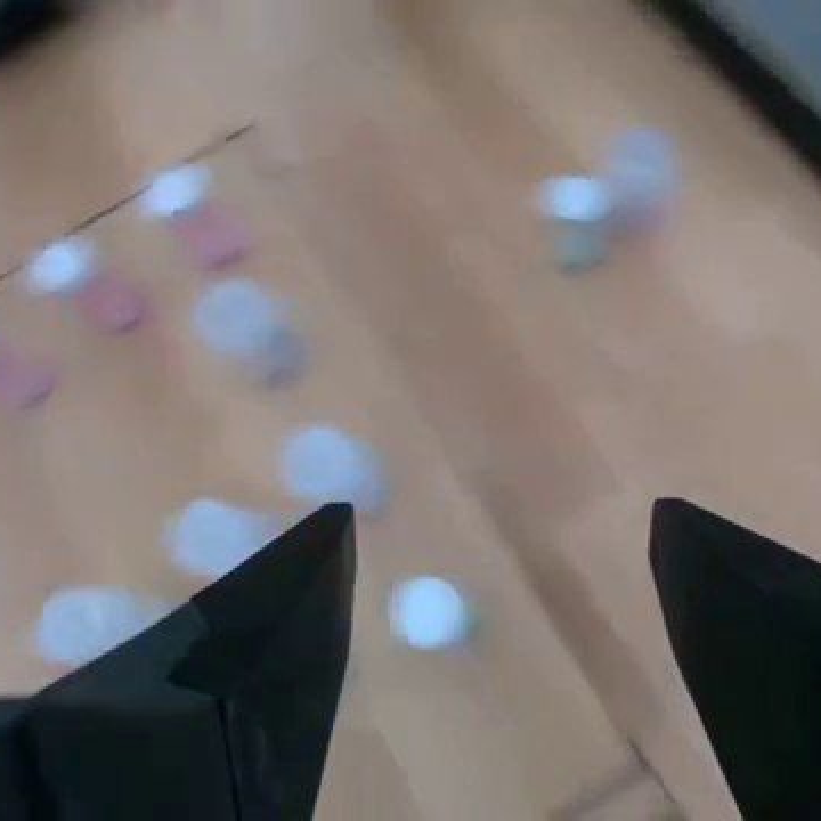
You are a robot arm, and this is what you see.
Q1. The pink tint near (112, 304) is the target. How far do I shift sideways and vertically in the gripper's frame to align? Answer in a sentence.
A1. The in-plane displacement from the gripper axis to the pink tint near (112, 304) amounts to 19.8 centimetres left and 3.6 centimetres down.

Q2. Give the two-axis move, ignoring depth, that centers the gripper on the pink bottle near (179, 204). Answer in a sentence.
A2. To line the gripper up with the pink bottle near (179, 204), it should move 13.9 centimetres left and 2.3 centimetres up.

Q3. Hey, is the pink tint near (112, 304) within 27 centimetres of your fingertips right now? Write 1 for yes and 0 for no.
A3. 0

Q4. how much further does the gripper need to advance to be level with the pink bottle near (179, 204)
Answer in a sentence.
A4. Measured along the approach axis, the fingertips are short of the pink bottle near (179, 204) by 28.3 centimetres.

